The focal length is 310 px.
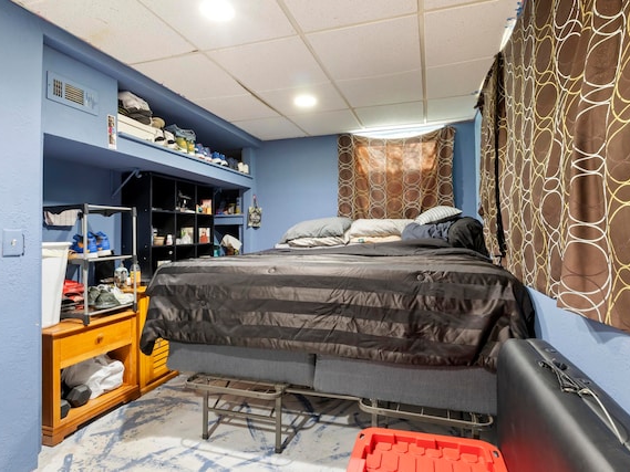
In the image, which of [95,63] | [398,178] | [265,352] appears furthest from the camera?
[398,178]

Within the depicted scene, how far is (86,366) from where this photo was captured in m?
1.99

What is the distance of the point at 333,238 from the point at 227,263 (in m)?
1.57

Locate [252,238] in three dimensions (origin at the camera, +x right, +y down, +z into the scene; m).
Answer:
(-0.79, 0.03, 3.98)

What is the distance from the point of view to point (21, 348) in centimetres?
152

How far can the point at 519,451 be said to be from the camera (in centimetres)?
91

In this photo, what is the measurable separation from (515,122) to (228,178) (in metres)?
2.77

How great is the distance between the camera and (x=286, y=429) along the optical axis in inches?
69.1

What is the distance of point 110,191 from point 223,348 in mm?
2049

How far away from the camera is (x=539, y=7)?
1183 mm

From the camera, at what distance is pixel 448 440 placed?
117 centimetres

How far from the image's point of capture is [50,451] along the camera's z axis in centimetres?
163

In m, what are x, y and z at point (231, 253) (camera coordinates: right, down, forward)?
(-1.06, 0.23, 3.99)

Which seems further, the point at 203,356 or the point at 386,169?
the point at 386,169

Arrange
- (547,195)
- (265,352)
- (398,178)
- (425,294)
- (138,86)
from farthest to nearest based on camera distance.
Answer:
1. (398,178)
2. (138,86)
3. (265,352)
4. (425,294)
5. (547,195)

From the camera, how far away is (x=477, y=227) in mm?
2593

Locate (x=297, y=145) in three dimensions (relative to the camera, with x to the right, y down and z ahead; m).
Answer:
(-0.21, -1.11, 3.81)

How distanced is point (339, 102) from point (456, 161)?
1471 mm

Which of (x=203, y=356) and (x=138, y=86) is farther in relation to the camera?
(x=138, y=86)

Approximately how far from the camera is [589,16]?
2.67 ft

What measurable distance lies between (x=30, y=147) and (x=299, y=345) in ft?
5.38

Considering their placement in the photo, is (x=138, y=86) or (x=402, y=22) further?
(x=138, y=86)

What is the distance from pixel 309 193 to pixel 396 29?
2232 millimetres
